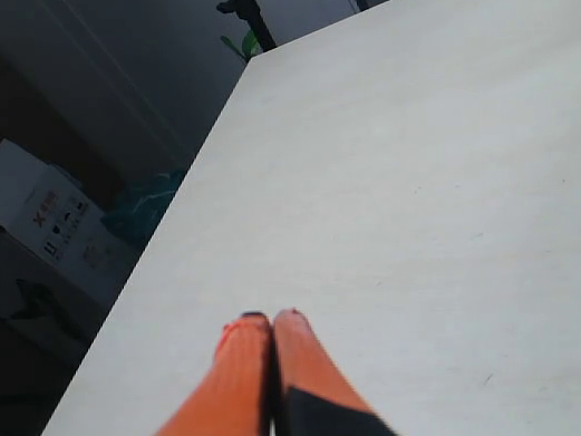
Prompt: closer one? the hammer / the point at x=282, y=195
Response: not in frame

Prompt: From where the camera sits, does the point at x=195, y=239 lie nearer than the point at x=215, y=300?
Response: no

Prompt: Point to a cardboard box, then give the depth in cm.
Response: x=27, y=204, 140.6 cm

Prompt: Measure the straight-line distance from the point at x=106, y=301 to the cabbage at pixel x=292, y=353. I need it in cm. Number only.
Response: cabbage not visible

Prompt: Let me know the depth of the point at x=45, y=154. I need it in cm. Number only.
Response: 164.4

